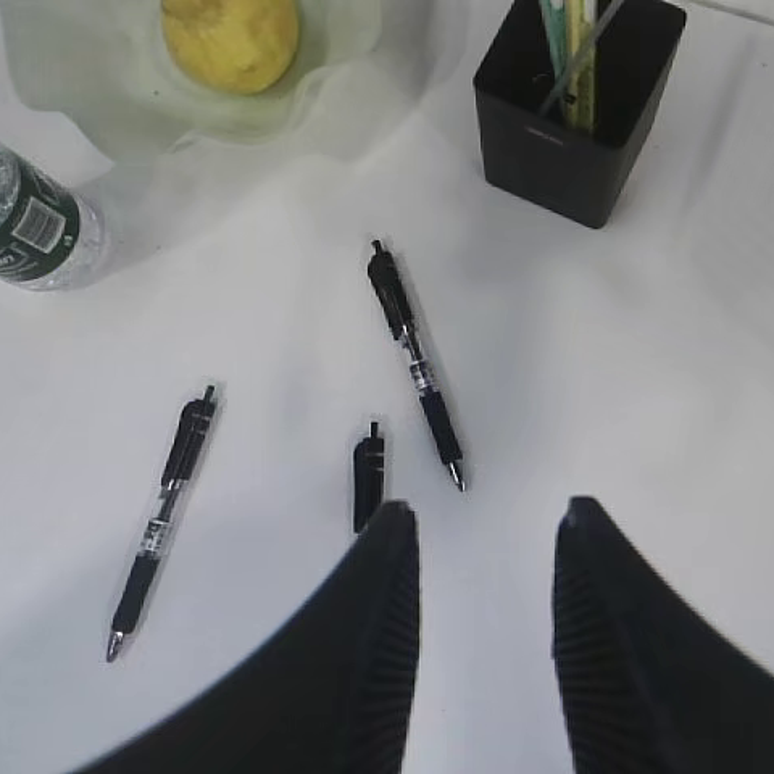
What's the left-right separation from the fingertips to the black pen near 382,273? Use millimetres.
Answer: 49 millimetres left or so.
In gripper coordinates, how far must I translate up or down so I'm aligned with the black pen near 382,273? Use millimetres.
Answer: Move 66 millimetres down.
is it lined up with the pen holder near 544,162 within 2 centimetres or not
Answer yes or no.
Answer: No
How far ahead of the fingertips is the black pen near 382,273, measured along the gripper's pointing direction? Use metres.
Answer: I'd say 0.320 metres.
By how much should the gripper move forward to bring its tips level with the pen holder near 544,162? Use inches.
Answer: Roughly 11.6 inches.
